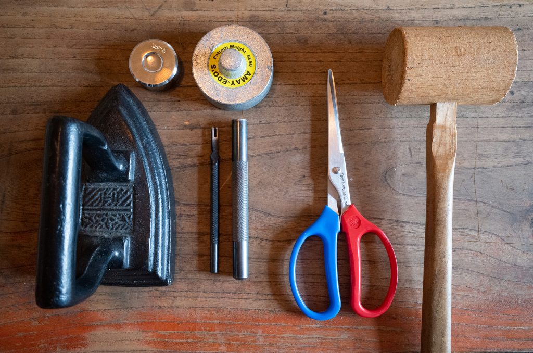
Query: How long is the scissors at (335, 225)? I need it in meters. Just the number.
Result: 0.175
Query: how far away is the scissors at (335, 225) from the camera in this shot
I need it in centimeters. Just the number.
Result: 35.0
